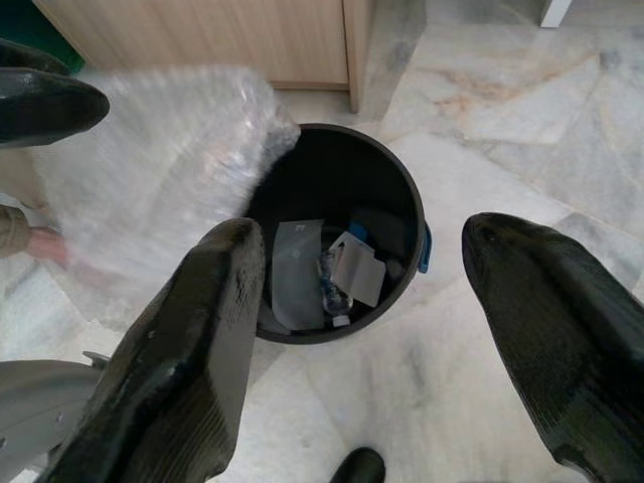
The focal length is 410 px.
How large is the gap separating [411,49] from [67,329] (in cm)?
92.4

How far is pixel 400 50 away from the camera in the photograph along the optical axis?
914 mm

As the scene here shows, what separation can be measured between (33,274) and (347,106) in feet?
2.454

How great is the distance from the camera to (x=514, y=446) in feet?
2.056

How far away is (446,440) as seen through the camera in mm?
640

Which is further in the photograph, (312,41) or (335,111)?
(335,111)

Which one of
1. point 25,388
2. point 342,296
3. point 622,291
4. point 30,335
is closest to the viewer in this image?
point 622,291

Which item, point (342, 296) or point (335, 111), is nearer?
point (342, 296)

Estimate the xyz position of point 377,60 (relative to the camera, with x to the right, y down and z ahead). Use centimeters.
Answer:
(13.4, -39.4, 91.5)

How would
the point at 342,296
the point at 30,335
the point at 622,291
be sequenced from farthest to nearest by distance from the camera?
the point at 30,335
the point at 342,296
the point at 622,291

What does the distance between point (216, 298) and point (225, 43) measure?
0.792 metres

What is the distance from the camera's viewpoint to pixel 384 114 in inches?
34.09

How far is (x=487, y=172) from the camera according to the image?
0.790 meters

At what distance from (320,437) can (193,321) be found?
2.229 feet

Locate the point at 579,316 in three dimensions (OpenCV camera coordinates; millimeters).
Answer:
(39, 12, 61)

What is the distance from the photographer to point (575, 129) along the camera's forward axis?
79.7 cm

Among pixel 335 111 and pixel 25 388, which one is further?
pixel 335 111

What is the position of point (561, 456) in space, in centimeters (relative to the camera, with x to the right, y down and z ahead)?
(4.1, 3.7, 6.9)

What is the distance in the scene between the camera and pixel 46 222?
2.606 feet

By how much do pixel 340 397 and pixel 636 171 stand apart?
2.236 feet

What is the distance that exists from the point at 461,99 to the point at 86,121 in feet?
2.692

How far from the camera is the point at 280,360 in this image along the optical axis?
71.3 centimetres

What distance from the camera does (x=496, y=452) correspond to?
62.7 centimetres
